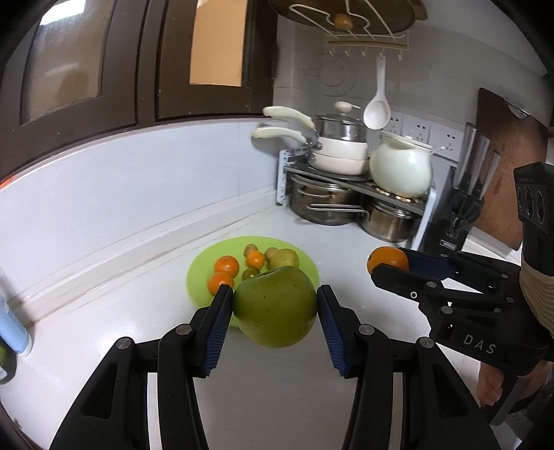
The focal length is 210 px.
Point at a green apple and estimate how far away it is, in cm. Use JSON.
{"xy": [276, 303], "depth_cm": 9.8}
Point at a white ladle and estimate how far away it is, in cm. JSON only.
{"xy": [377, 110], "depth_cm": 41.4}
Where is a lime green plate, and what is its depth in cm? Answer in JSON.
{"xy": [200, 271], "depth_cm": 34.3}
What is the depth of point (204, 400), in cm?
17.5
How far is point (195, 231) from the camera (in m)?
0.443
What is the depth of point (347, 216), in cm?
53.0
